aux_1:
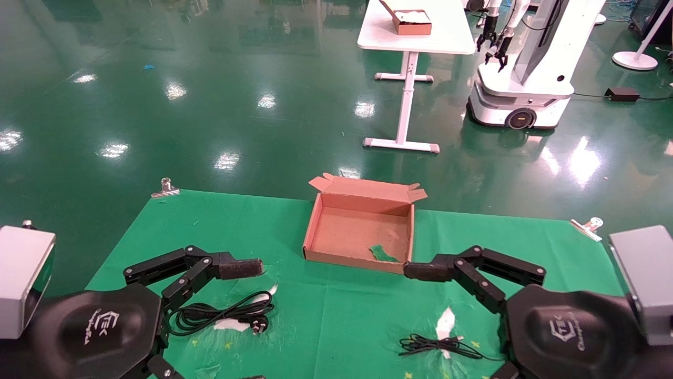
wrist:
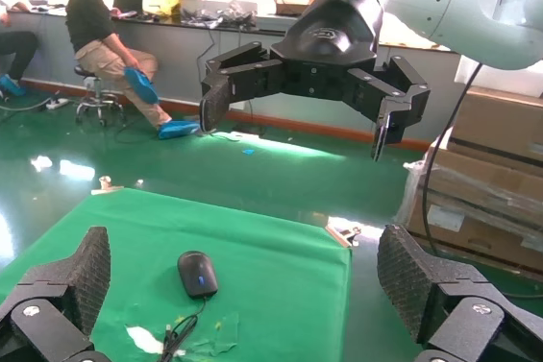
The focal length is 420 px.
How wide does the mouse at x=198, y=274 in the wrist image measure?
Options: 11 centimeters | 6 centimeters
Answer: 6 centimeters
